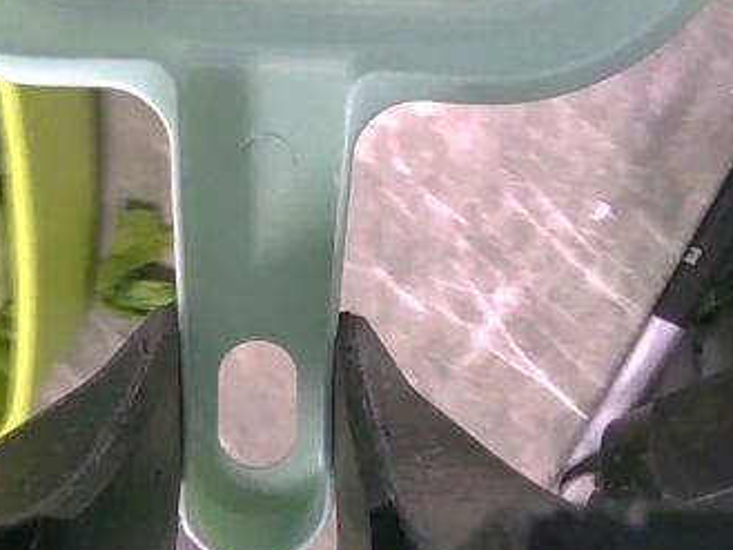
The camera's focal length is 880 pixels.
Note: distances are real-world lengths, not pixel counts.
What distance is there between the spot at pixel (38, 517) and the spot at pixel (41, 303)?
Roughly 12.0 in.
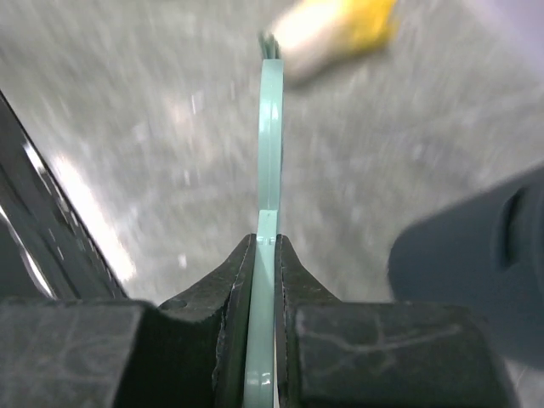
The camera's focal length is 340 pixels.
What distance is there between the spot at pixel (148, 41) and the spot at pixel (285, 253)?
Roughly 18.9 in.
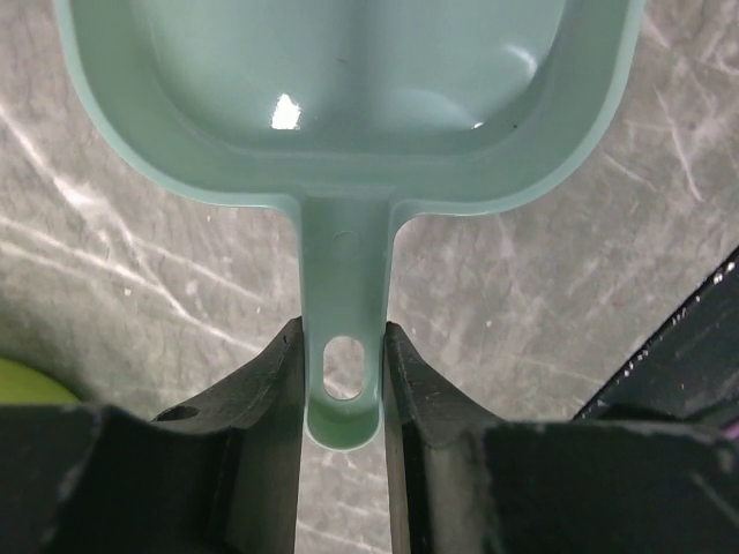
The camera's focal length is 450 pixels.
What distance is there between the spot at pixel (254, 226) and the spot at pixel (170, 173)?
Roughly 2.5 in.
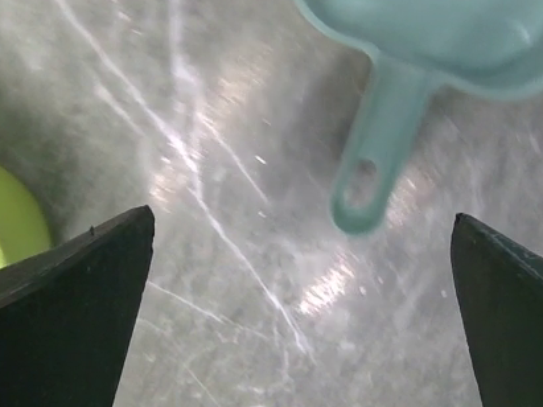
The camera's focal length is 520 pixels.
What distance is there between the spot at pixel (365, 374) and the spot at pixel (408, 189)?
Roughly 4.3 in.
